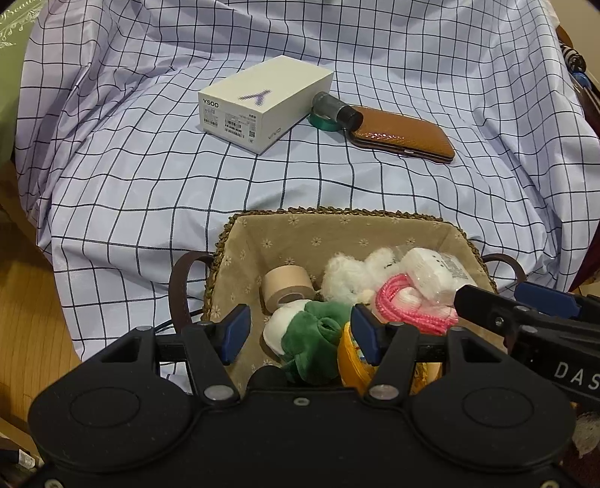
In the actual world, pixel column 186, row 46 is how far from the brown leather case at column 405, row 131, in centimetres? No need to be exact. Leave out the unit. 43
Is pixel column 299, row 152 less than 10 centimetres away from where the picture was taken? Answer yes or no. no
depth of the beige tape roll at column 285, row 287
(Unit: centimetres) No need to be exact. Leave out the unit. 25
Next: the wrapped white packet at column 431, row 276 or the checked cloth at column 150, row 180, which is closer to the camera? wrapped white packet
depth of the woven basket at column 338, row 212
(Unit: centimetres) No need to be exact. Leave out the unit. 26
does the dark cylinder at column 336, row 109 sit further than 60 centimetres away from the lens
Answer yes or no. no
